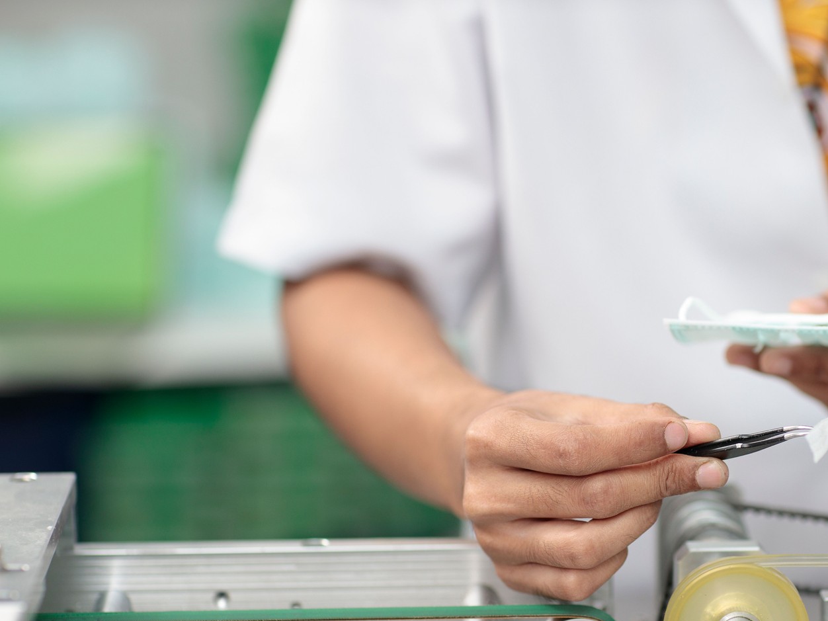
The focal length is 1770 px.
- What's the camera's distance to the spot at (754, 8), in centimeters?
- about 146.5 centimeters
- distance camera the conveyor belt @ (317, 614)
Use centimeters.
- about 104.2 centimeters
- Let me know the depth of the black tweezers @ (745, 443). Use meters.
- about 1.052 meters
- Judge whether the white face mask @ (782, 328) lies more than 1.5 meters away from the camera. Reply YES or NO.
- NO
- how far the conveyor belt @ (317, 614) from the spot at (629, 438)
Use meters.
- about 0.211 meters
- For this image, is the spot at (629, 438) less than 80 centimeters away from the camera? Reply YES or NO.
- NO
